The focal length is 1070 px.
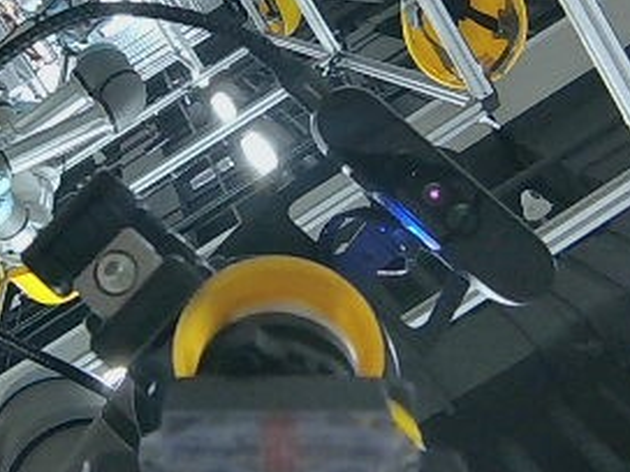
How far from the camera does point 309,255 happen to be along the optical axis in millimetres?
364

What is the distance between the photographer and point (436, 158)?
344 millimetres

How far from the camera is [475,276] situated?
33.9 cm

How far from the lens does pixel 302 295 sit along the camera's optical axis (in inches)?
8.09

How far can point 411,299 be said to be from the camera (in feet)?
1.275

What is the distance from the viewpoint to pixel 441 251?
339mm

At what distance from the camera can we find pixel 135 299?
0.792 feet

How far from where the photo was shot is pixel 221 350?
0.194m

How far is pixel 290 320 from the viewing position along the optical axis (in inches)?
7.84

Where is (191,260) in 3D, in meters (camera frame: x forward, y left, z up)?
(0.264, 0.030, -0.006)

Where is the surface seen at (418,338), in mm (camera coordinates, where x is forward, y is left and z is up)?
(349, -32, -32)

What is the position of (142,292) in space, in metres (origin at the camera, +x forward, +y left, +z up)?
(0.240, 0.039, -0.013)
